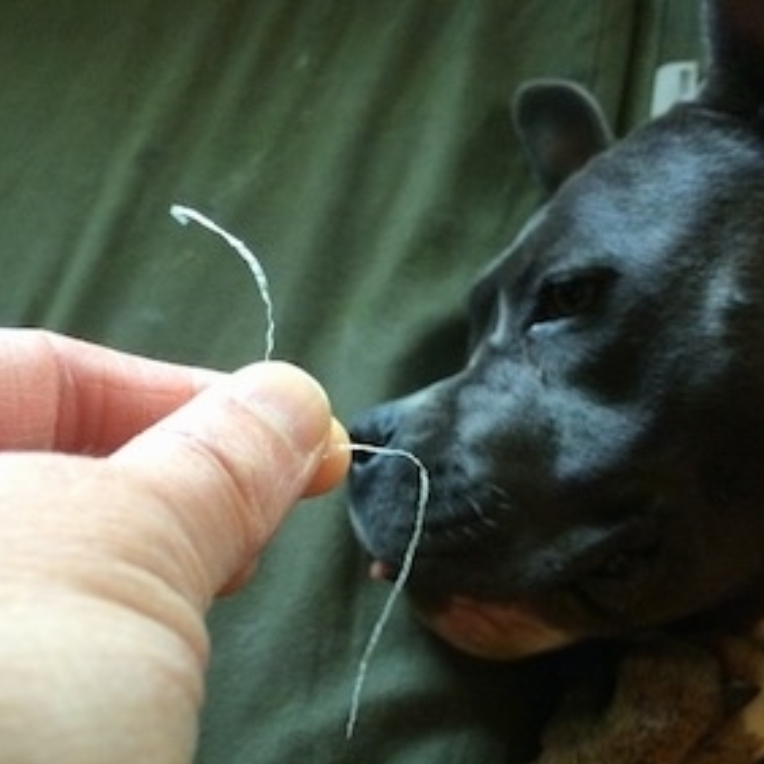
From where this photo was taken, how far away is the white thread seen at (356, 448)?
37.7 cm
